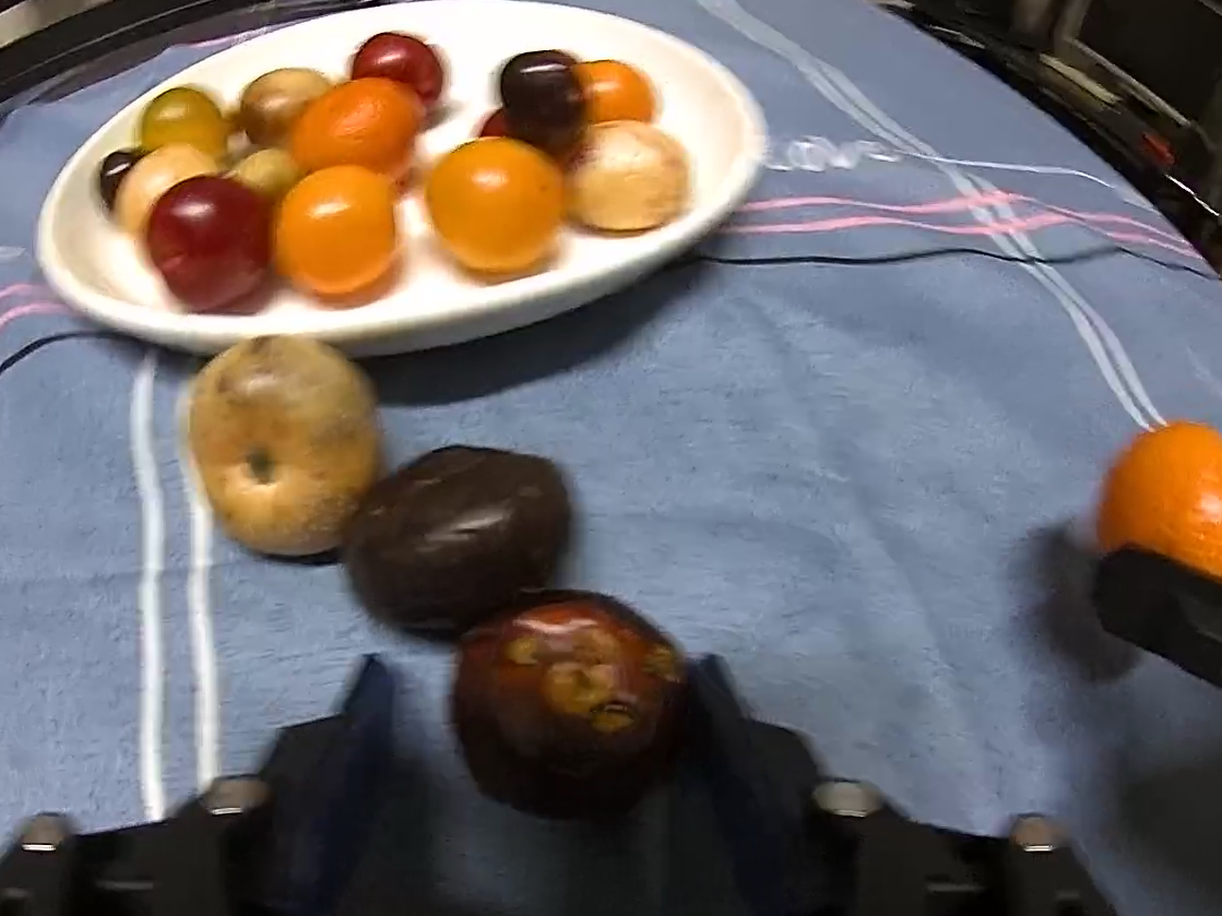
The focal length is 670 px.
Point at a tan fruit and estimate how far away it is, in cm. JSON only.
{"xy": [284, 443], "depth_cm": 11.9}
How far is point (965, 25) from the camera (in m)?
0.742
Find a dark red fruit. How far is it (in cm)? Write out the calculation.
Pixel: (571, 705)
Opposite edges: (454, 690), (677, 715)
Size in pixels = sqrt((677 - 454)^2 + (715 - 690)^2) = 224 px
True size ≈ 3.7 cm
Distance from the camera = focal length * true size / size in pixels = 670 * 3.7 / 224 = 11.1 cm
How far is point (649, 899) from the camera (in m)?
0.101
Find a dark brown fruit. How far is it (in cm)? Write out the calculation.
Pixel: (459, 552)
Opposite edges: (354, 593), (565, 476)
Size in pixels = sqrt((565 - 354)^2 + (593 - 476)^2) = 241 px
True size ≈ 4.2 cm
Distance from the camera = focal length * true size / size in pixels = 670 * 4.2 / 241 = 11.7 cm
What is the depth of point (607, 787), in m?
0.099
